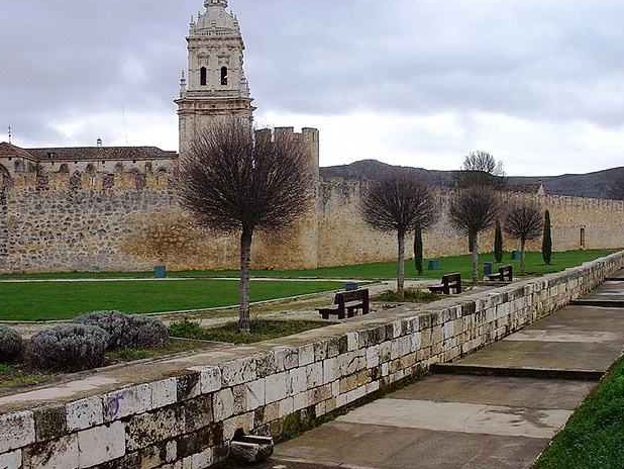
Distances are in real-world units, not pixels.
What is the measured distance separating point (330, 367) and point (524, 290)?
7635 millimetres

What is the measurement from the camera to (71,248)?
29036 millimetres

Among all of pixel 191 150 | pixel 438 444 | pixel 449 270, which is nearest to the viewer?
pixel 438 444

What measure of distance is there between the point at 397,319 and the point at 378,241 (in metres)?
26.5

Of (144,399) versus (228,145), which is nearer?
(144,399)

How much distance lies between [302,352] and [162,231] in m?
23.4

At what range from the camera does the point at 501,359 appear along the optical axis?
1020cm

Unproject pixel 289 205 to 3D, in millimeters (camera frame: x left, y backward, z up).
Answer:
(352, -12719, 445)

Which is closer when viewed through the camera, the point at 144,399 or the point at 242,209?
the point at 144,399

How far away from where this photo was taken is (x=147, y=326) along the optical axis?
31.6ft

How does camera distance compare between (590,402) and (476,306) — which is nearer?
(590,402)

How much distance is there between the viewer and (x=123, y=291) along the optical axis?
1858 cm

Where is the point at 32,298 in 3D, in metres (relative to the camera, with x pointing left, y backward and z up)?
(5.68, -16.63, -1.30)

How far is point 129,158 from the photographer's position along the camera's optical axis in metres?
74.2

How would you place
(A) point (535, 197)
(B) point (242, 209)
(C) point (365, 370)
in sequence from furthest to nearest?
(A) point (535, 197), (B) point (242, 209), (C) point (365, 370)

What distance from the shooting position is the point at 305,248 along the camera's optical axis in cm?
3023

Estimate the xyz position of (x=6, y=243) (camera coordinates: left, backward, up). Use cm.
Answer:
(1082, -2897, -30)

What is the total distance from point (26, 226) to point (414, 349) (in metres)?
23.0

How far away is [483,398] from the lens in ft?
26.0

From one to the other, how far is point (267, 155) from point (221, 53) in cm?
5270

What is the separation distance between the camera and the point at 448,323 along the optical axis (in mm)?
9941

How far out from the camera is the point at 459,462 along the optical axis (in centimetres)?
564

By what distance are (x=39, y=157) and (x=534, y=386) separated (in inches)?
2894
